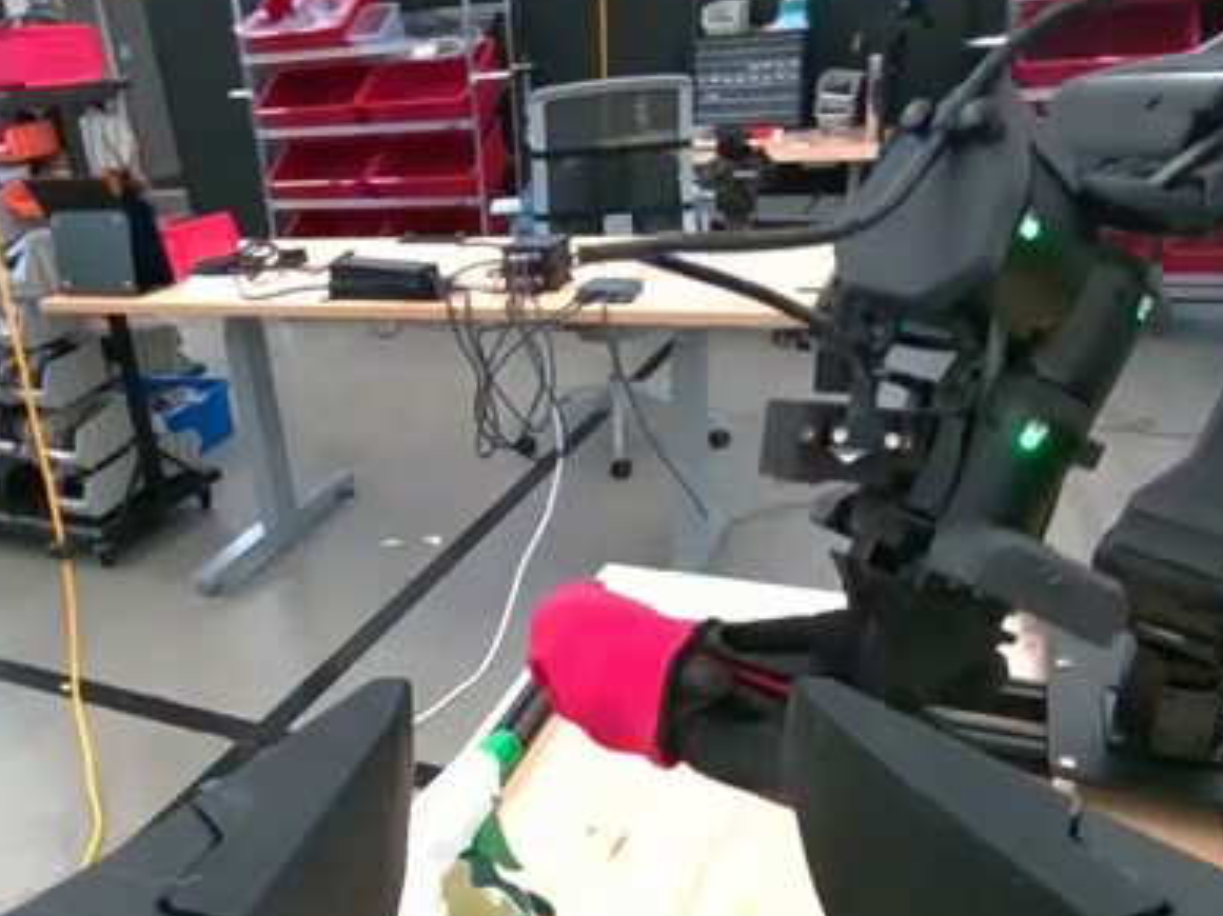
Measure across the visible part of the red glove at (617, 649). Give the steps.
Real span ~ 5.9 cm
Opposite edges: (589, 735), (634, 600)
Span in pixels = sqrt((634 - 589)**2 + (735 - 600)**2) = 142 px
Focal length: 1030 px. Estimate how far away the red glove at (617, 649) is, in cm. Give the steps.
Distance from the camera = focal length * real span / span in pixels = 1030 * 5.9 / 142 = 42.8 cm
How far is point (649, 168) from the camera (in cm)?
301.7
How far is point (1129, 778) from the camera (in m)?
0.559
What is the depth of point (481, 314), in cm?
205.2
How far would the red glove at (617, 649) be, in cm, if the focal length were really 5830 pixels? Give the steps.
Distance from the camera = focal length * real span / span in pixels = 5830 * 5.9 / 142 = 242.2 cm
